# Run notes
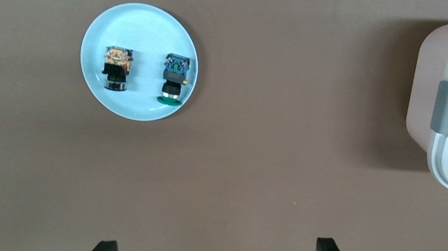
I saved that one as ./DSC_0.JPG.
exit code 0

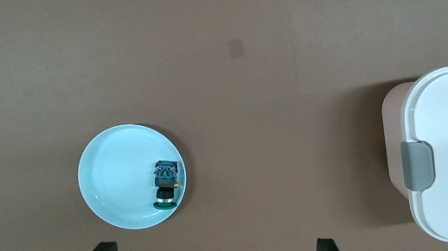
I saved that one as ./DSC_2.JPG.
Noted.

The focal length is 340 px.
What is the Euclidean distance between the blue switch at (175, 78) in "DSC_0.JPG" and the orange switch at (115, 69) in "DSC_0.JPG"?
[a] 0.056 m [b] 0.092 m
b
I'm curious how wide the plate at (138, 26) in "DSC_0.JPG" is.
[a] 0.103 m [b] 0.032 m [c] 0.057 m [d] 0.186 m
d
